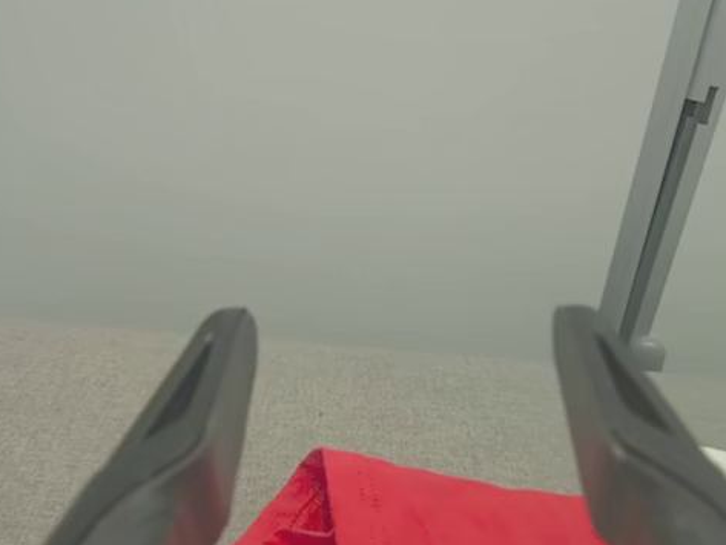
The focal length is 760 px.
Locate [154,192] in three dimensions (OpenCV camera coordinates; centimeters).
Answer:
(-18.4, -7.0, 68.8)

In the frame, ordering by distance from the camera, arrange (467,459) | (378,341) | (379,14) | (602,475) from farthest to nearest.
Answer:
1. (378,341)
2. (379,14)
3. (467,459)
4. (602,475)

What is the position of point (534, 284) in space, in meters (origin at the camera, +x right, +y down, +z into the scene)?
(0.169, 0.014, 0.741)

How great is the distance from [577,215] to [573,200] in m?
0.017

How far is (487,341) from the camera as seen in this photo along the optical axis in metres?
0.764

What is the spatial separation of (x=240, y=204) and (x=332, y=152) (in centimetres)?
9.6

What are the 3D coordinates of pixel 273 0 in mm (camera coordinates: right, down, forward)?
(-72, -221, 619)

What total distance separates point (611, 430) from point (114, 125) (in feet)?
2.106

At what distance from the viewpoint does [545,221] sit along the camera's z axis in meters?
0.713

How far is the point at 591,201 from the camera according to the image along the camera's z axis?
0.705 meters

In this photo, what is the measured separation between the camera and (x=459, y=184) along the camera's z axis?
69.4 cm

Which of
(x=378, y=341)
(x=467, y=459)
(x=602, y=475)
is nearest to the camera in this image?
(x=602, y=475)

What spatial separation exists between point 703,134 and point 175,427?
699 millimetres

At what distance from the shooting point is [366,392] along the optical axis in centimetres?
40.8

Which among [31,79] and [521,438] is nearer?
[521,438]

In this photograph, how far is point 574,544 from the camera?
272mm

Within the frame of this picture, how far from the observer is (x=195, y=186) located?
686 millimetres

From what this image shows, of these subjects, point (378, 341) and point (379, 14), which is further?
point (378, 341)

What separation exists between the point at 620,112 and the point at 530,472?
0.427m

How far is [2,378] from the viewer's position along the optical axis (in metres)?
0.392

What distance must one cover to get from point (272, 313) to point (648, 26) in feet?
1.415

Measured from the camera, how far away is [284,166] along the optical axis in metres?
0.681

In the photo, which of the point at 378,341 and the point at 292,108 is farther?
the point at 378,341
